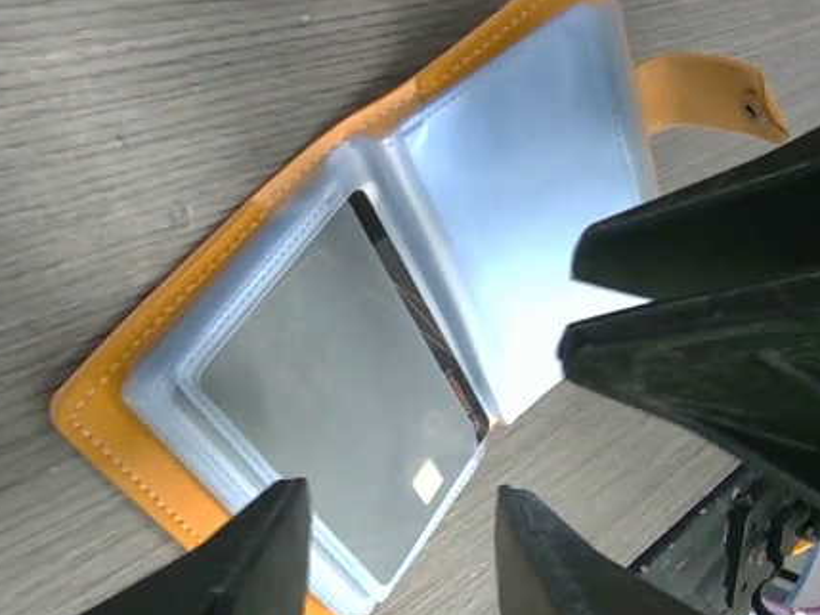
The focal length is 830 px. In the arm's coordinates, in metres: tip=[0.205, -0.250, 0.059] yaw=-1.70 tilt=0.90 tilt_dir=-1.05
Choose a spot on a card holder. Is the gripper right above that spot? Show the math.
Card holder: at (375, 298)
Spot straight below the gripper: (281, 441)
Offset right in the picture ≈ 0.028 m
Offset up in the picture ≈ 0.025 m
Picture right, in the arm's axes = (cos(yaw), sin(yaw)) = (cos(-1.70), sin(-1.70)) = (-0.129, -0.992)
Picture up, in the arm's axes = (-sin(yaw), cos(yaw)) = (0.992, -0.129)
Move = offset right × picture right + offset up × picture up = 0.028 × (-0.129, -0.992) + 0.025 × (0.992, -0.129) = (0.021, -0.031) m
New position = tip + move = (0.205, -0.250) + (0.021, -0.031) = (0.226, -0.281) m
Distance to move = √(0.021² + (-0.031)²) = 0.037 m
Lined up (within 0.02 m)? 0.037 ≥ 0.02, so no
